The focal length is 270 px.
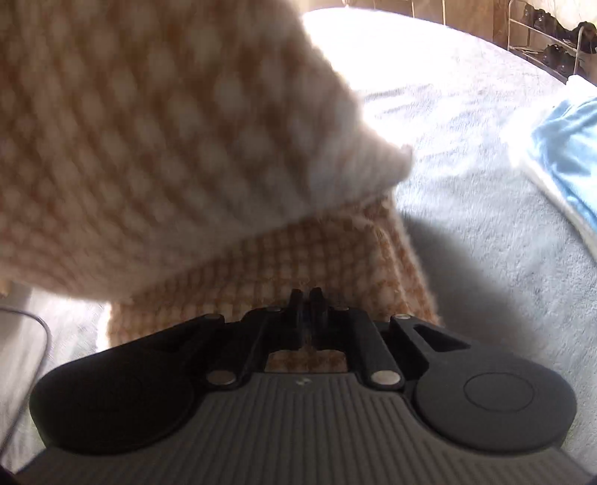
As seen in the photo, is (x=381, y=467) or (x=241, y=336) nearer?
(x=381, y=467)

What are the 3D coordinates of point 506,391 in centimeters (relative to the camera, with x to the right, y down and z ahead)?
(4.7, 3.6, 4.4)

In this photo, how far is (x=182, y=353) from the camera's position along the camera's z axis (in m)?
0.07

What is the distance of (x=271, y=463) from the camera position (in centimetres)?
3.5

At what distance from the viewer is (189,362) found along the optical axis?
0.06 meters

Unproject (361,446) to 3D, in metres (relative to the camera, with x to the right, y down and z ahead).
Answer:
(0.010, 0.038, 0.039)

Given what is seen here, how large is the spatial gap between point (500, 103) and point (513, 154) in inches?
4.52

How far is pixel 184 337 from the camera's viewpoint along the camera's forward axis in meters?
0.08

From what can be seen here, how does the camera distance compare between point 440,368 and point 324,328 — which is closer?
point 440,368

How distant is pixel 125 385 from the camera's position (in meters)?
0.05

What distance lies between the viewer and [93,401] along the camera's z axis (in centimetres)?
4.0

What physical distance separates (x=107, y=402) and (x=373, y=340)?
0.234ft

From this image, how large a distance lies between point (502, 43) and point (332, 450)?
6.204 ft

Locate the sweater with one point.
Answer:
(299,261)

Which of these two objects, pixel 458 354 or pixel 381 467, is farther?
pixel 458 354

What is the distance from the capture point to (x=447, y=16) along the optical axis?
3.592 feet

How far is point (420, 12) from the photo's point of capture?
1.17 metres
